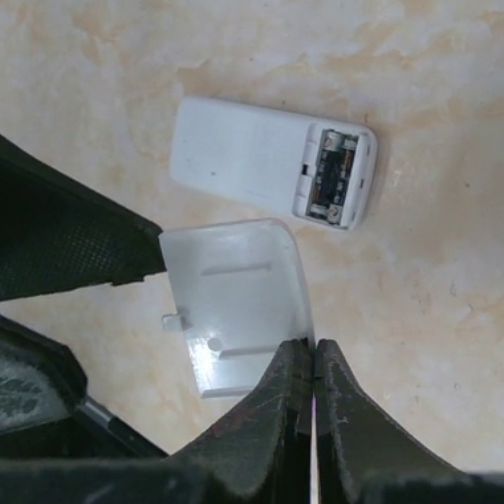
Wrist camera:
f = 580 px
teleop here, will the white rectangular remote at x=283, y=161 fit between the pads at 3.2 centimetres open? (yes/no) no
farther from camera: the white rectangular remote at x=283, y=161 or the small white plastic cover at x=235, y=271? The white rectangular remote is further away.
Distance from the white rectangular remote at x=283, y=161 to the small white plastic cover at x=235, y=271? It comes to 16.9 centimetres.
